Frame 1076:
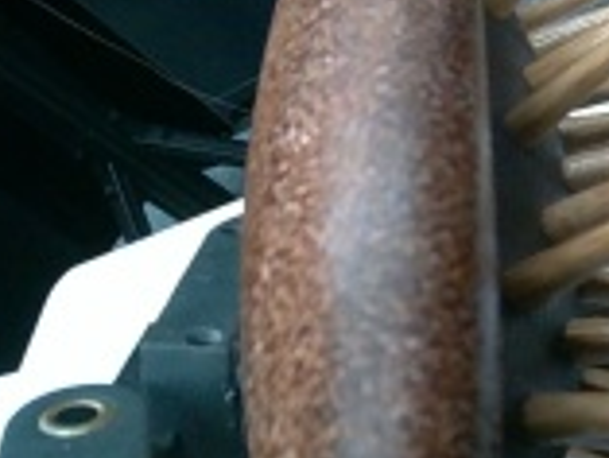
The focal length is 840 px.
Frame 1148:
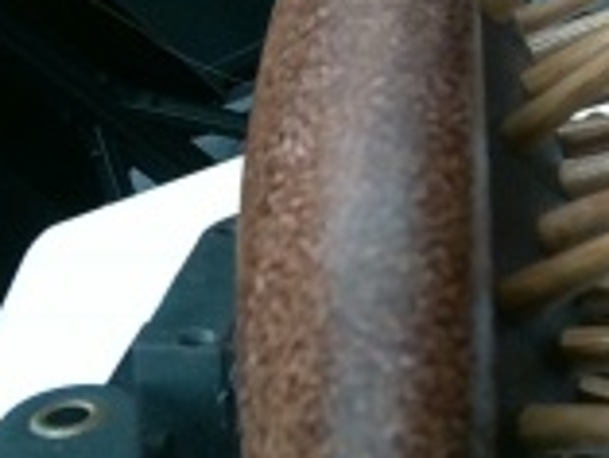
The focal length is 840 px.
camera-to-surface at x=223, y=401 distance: 78 mm
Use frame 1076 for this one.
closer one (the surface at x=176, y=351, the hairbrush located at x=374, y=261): the hairbrush located at x=374, y=261
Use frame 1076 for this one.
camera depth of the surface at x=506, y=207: 76 mm
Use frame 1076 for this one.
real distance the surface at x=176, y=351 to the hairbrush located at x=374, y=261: 29 mm
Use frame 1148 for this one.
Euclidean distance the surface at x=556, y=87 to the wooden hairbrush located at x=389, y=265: 32 mm
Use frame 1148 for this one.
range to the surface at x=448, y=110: 60 mm
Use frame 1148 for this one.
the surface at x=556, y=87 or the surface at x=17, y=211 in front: the surface at x=556, y=87
